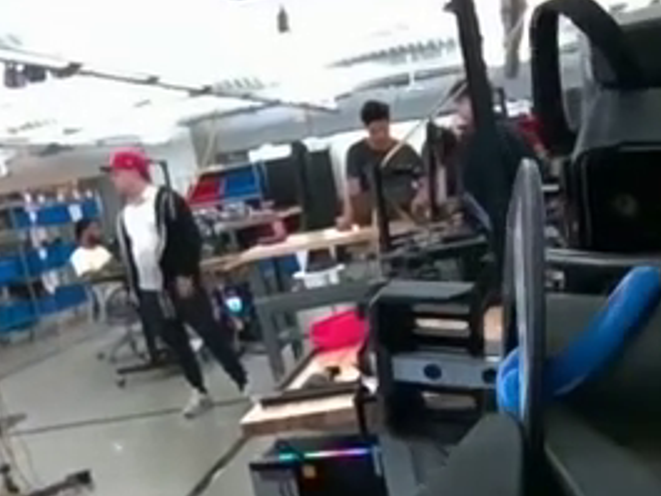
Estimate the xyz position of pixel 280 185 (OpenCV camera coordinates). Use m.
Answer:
(-0.321, -0.426, 5.792)

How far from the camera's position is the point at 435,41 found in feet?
18.070

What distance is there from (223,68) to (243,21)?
0.354 meters

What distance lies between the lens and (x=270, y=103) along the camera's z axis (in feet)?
19.278

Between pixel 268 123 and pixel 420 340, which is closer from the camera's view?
pixel 420 340

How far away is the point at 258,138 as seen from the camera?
5.963 metres

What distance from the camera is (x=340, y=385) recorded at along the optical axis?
2.348 metres

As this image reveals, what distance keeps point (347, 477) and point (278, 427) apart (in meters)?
0.361

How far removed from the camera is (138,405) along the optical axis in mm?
5593

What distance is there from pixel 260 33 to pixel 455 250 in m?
3.072

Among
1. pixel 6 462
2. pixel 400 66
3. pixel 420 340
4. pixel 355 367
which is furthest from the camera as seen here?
pixel 400 66

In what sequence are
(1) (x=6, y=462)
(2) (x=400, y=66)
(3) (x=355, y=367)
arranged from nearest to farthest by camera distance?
(3) (x=355, y=367) < (1) (x=6, y=462) < (2) (x=400, y=66)

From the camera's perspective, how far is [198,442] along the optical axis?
460.4cm

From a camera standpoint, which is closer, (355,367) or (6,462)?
(355,367)

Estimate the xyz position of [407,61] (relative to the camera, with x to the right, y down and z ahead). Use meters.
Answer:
(0.545, -1.268, 5.578)

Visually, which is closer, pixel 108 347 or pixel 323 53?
pixel 323 53

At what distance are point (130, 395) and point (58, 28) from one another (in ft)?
8.124

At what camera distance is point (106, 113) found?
6.032m

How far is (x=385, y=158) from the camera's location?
3904 mm

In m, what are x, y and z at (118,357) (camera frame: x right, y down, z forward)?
(-1.725, 0.923, 6.997)

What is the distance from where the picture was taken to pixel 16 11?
5.103 m

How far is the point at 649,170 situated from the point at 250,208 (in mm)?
5647

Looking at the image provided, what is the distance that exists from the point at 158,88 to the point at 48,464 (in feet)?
8.752
